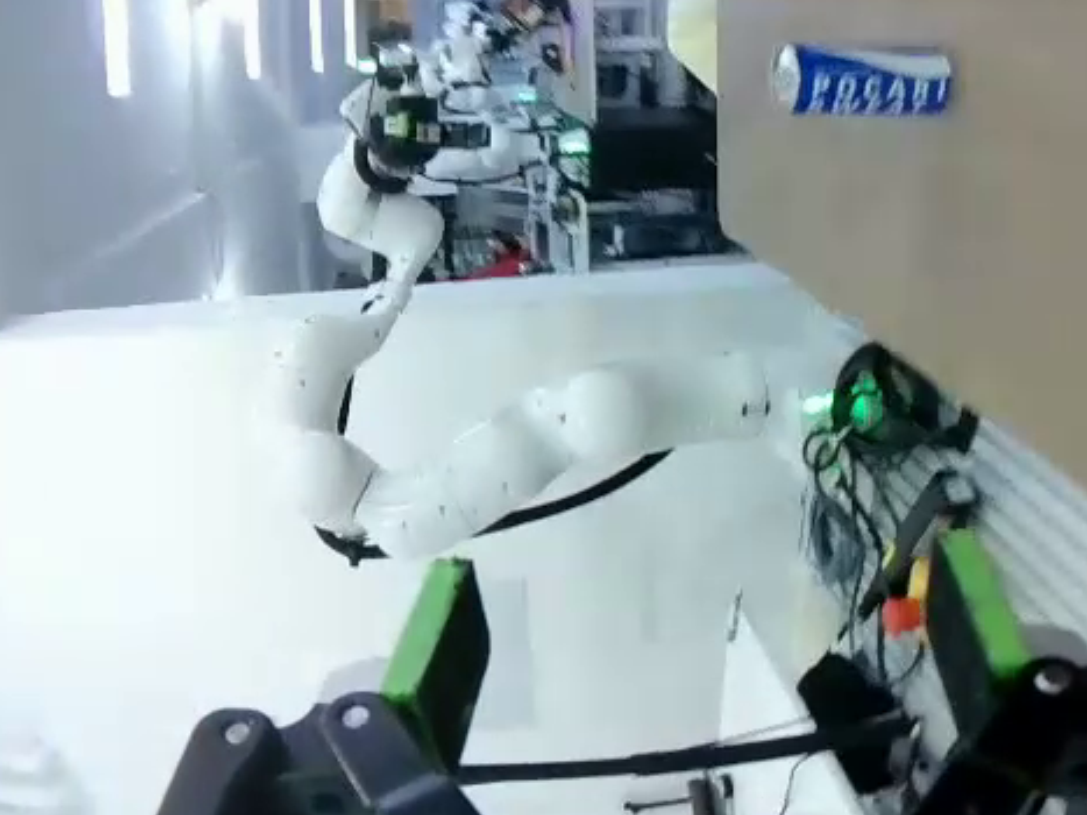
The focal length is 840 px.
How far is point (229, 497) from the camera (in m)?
1.680
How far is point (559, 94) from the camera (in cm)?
268.3
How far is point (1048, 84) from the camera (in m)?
0.482
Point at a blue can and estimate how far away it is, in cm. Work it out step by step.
Position in the image: (862, 80)
Edge pixels: (861, 114), (863, 51)
Span in pixels = √((863 − 861)² + (114 − 51)²) = 63 px
Real span ≈ 4.7 cm
Depth = focal length × real span ÷ span in pixels = 840 × 4.7 ÷ 63 = 62.7 cm
